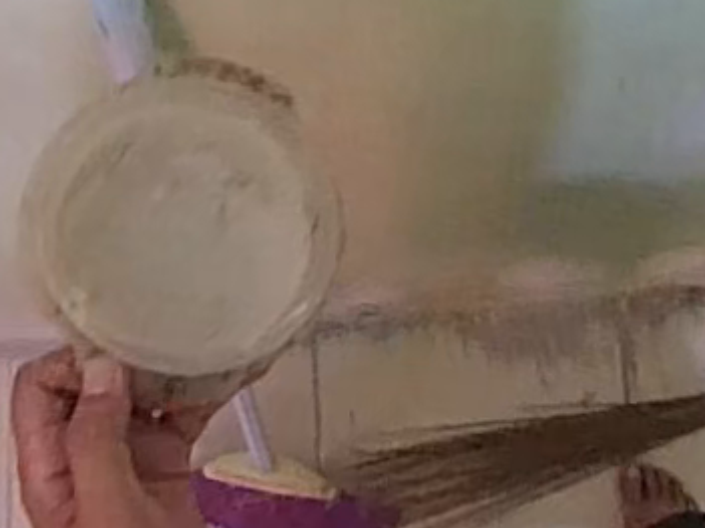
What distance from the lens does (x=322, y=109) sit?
2.542 ft

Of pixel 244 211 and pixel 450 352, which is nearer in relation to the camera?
pixel 244 211

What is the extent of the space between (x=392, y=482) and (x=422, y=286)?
253mm

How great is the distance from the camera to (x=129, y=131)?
0.517 meters

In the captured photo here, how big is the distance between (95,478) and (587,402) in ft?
3.773

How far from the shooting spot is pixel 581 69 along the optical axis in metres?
0.726

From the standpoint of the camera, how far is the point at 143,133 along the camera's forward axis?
1.714 ft

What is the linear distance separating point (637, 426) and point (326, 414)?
0.408 metres

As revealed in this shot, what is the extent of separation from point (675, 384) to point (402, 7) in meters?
1.017

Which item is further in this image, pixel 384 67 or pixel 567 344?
pixel 567 344

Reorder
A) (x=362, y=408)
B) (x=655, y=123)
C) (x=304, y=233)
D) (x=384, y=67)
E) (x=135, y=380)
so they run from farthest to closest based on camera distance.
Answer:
1. (x=362, y=408)
2. (x=655, y=123)
3. (x=384, y=67)
4. (x=304, y=233)
5. (x=135, y=380)

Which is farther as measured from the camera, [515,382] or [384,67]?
[515,382]

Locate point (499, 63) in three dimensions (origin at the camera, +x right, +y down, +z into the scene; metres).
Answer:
(0.091, -0.125, 0.718)

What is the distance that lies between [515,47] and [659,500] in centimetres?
94.7

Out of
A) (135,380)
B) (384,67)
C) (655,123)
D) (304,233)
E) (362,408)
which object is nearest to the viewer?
(135,380)

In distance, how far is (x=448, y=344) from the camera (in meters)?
1.487

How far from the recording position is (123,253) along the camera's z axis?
0.543 meters

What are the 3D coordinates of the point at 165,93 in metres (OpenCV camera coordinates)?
(-0.076, -0.070, 0.483)

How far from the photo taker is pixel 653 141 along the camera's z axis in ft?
2.847

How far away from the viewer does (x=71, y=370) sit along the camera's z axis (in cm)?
46.2

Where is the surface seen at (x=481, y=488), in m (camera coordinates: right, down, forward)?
(0.167, 0.290, 1.505)

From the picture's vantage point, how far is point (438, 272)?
4.821ft

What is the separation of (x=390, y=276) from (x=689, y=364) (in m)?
0.415
